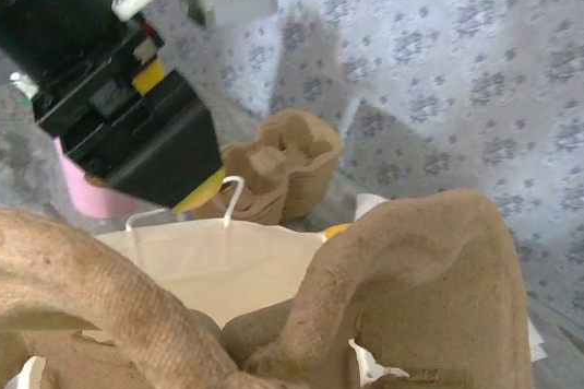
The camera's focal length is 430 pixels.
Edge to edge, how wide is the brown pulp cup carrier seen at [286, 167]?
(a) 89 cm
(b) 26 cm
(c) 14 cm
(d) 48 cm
(c)
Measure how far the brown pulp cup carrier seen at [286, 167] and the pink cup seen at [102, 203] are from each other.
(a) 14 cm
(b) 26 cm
(b)
